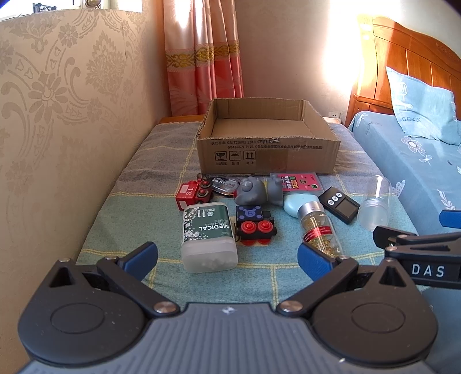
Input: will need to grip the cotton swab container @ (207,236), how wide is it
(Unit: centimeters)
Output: 6.1 cm
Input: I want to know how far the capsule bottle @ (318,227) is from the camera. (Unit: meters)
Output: 0.243 m
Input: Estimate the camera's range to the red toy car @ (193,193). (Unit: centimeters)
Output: 32.2 cm
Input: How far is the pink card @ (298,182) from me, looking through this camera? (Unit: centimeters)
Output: 35.8 cm
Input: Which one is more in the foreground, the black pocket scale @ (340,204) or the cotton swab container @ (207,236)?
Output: The cotton swab container
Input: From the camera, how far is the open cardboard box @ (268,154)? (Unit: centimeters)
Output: 35.7 cm
